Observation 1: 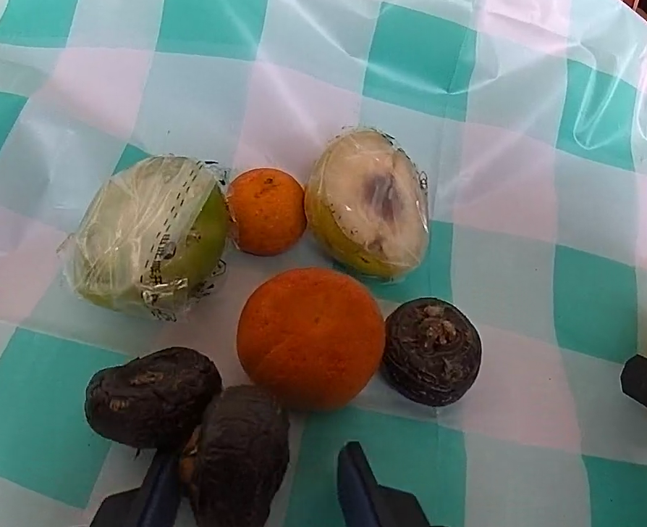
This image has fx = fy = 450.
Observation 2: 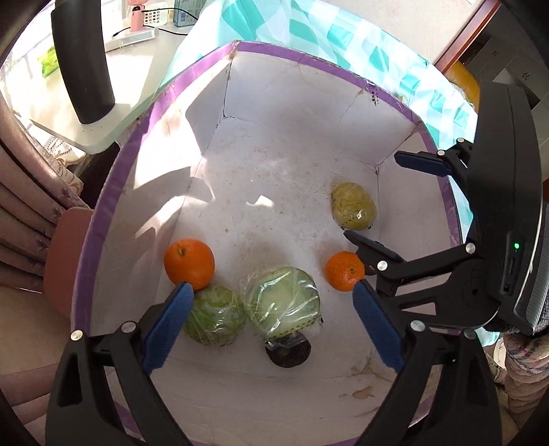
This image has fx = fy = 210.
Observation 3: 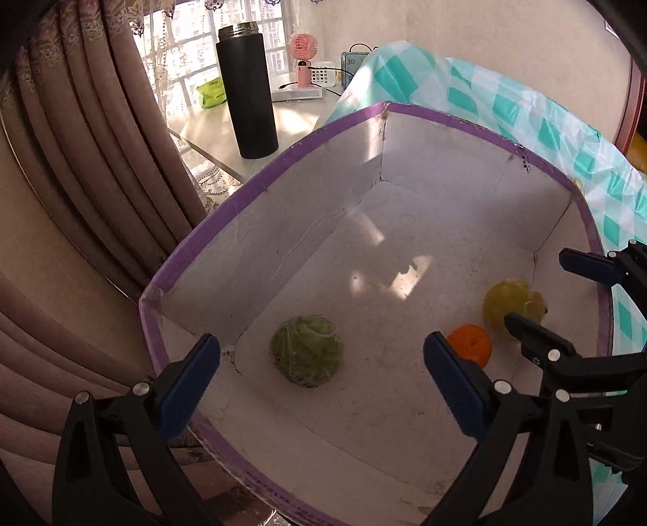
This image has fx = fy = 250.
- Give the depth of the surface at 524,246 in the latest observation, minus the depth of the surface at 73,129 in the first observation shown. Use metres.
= 0.054
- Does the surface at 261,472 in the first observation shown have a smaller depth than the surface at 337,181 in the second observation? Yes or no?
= Yes
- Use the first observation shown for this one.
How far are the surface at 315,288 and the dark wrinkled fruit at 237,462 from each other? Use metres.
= 0.056
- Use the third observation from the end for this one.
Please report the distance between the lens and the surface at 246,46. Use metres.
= 0.206
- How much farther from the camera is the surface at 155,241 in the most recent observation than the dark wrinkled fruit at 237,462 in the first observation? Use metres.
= 0.488
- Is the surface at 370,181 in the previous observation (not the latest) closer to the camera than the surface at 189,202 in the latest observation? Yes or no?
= Yes
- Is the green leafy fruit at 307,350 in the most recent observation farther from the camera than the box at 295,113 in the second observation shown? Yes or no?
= No
